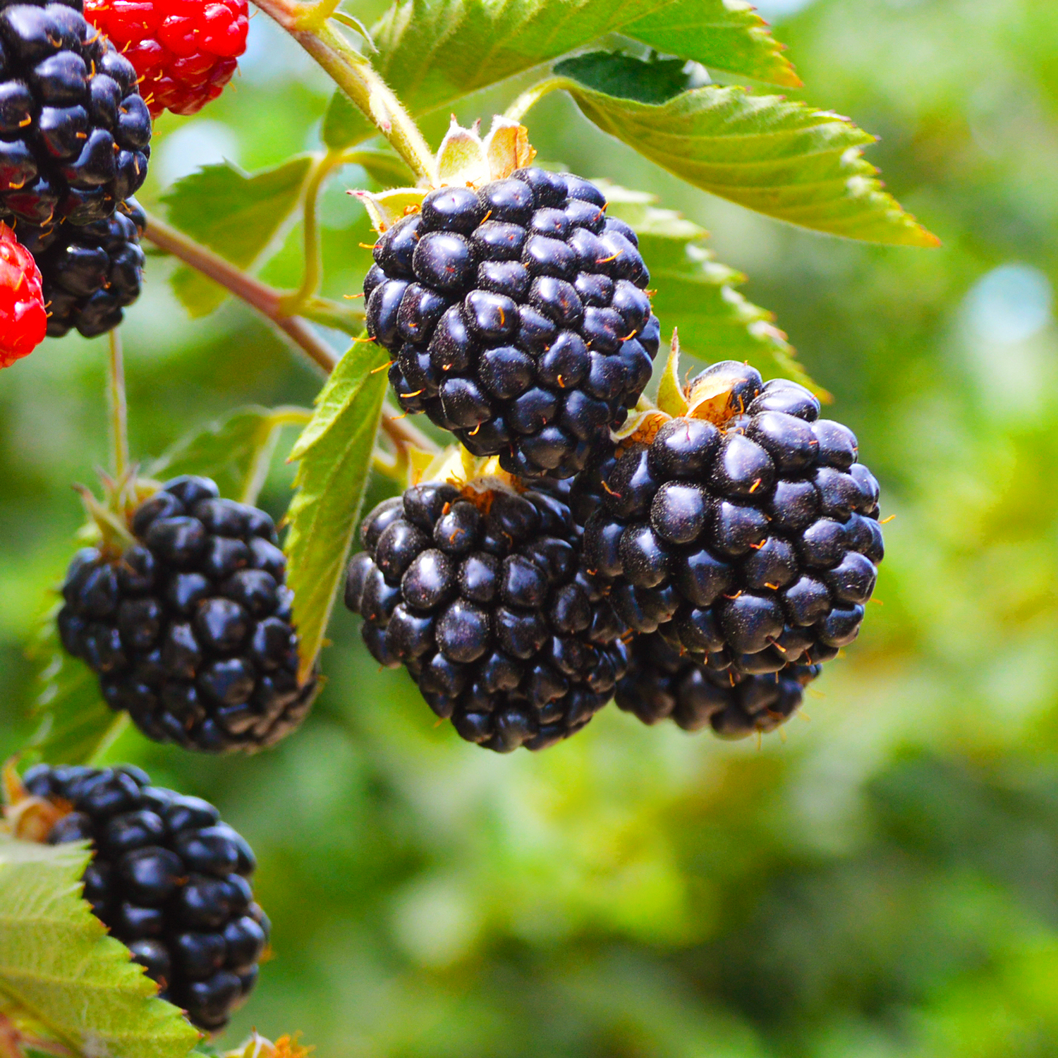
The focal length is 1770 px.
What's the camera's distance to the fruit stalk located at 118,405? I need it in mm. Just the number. 181
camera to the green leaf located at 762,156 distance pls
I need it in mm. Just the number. 149
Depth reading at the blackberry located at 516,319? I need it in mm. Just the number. 130
